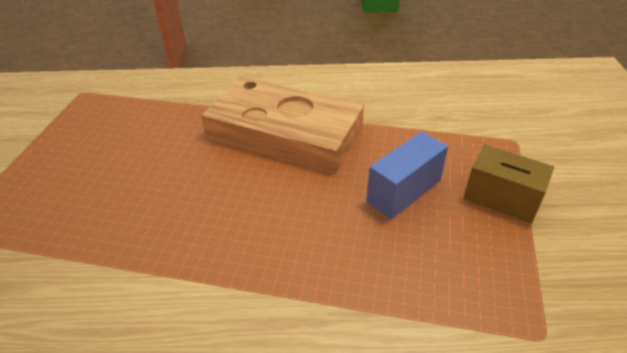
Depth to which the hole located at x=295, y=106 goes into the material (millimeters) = 8
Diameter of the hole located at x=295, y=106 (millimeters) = 48
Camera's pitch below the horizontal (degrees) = 44
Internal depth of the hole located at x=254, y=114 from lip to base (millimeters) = 5
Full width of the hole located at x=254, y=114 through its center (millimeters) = 33
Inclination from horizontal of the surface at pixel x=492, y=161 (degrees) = 0
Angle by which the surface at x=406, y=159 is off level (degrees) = 0
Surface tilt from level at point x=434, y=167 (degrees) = 90
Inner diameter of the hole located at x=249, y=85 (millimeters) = 19
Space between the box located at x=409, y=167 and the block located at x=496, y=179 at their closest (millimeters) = 33
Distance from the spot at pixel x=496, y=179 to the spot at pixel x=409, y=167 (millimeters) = 94
